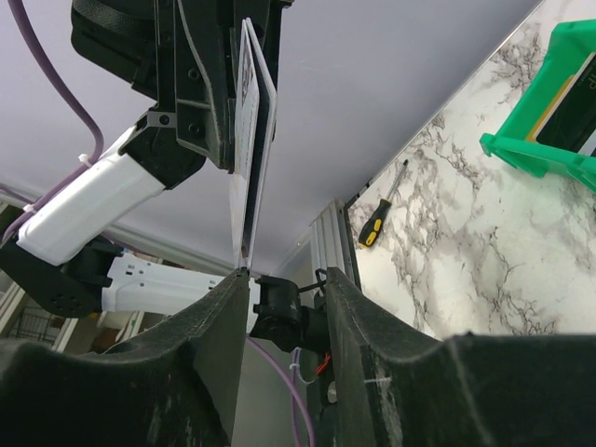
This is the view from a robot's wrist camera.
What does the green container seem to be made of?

Plastic

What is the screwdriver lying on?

The screwdriver is lying on the white marble-patterned tabletop.

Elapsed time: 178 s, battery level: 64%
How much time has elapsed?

The elapsed time is 178 seconds.

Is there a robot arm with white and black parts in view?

Yes, a robot arm with white and black parts is in view.

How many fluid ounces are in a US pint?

16 fluid ounces

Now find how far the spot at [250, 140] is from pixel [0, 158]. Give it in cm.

Around 79.2 centimeters

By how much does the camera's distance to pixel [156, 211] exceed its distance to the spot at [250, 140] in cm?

Around 65.8 centimeters

